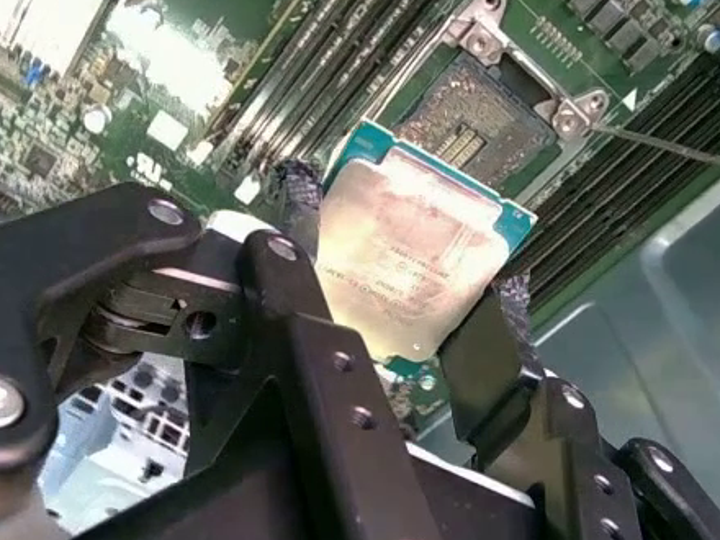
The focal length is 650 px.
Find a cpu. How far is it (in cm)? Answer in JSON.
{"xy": [416, 246], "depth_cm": 14.1}
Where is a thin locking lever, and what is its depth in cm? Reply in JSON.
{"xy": [658, 143], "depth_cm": 25.0}
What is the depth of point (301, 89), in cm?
24.5
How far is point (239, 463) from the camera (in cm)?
7.4
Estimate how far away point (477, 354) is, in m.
0.144
